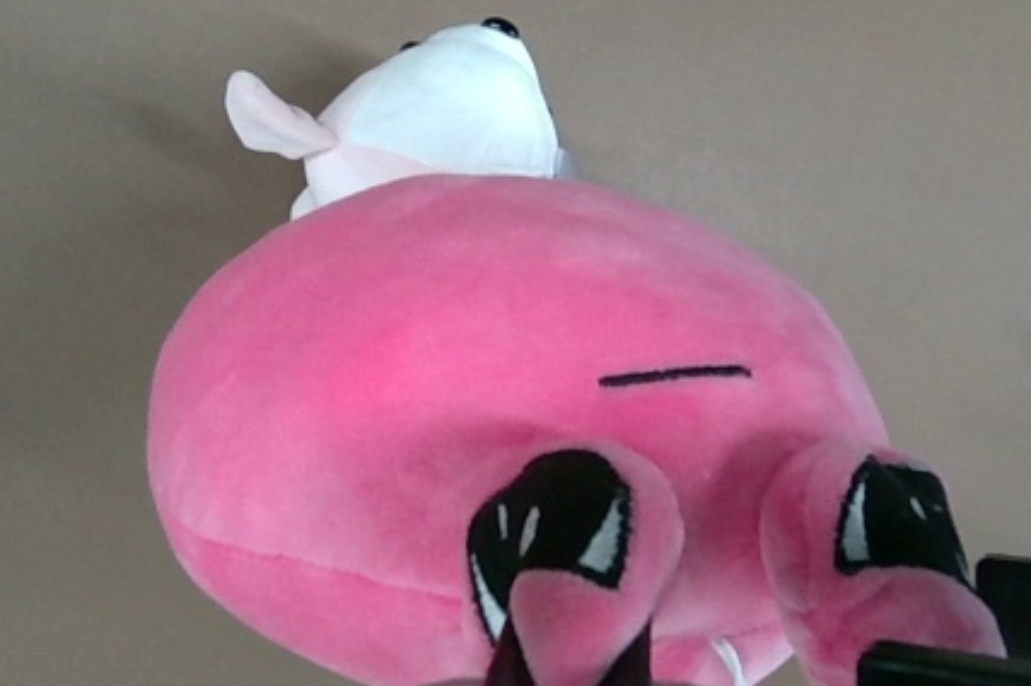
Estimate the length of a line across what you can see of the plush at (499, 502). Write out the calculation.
Physical span ≈ 13.2 cm
Opposite edges: (249, 622), (842, 339)
Span in the image = √((842 - 249)² + (622 - 339)²) = 657 px
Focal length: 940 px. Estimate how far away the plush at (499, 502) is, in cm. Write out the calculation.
Distance from the camera = focal length · physical span / span in the image = 940 · 13.2 / 657 = 18.9 cm
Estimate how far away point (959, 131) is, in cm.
64.0
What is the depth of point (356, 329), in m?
0.18
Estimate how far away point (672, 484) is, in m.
0.18
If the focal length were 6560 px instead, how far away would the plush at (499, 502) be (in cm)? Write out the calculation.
Distance from the camera = focal length · physical span / span in the image = 6560 · 13.2 / 657 = 131.8 cm
